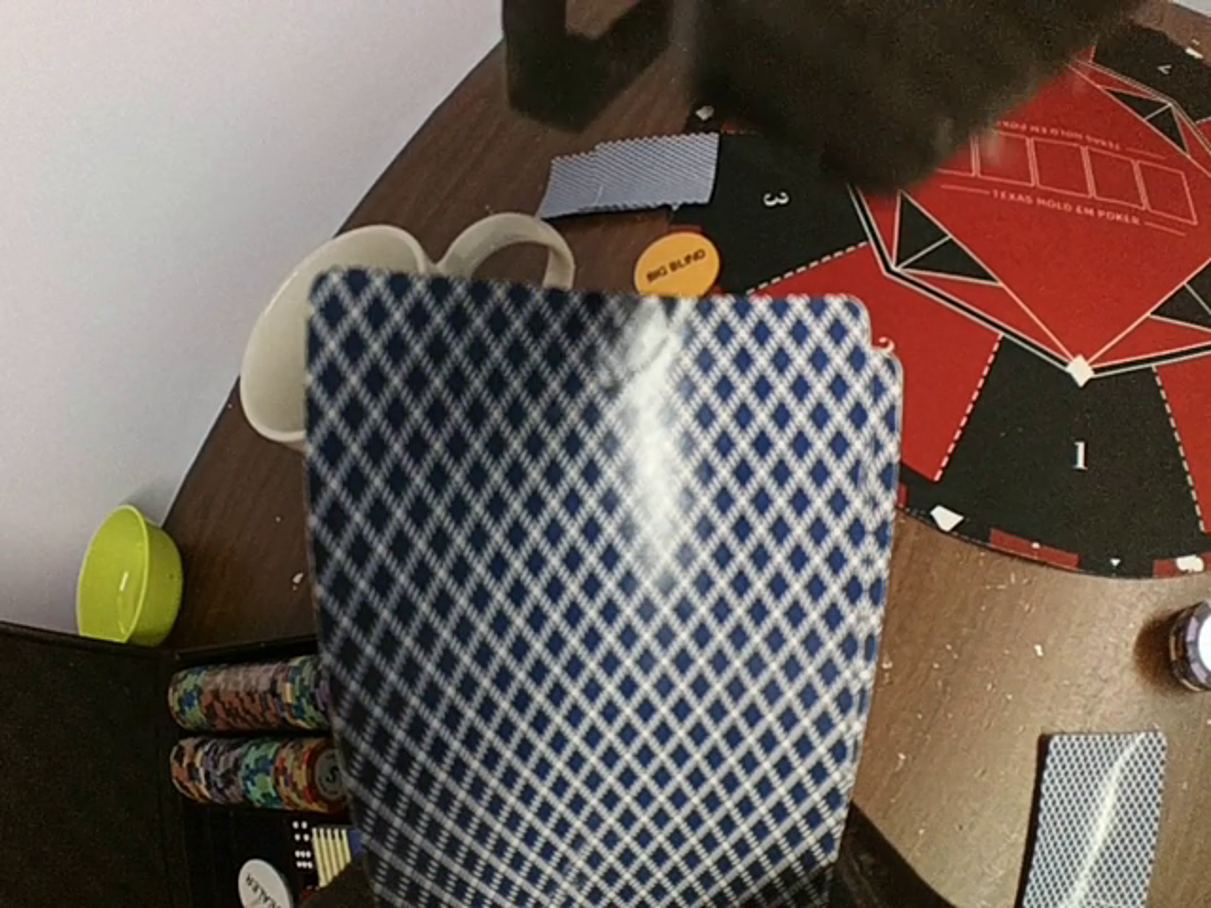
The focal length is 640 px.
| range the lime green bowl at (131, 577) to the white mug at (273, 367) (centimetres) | 30.5 |
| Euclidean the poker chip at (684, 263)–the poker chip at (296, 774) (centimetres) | 33.5 |
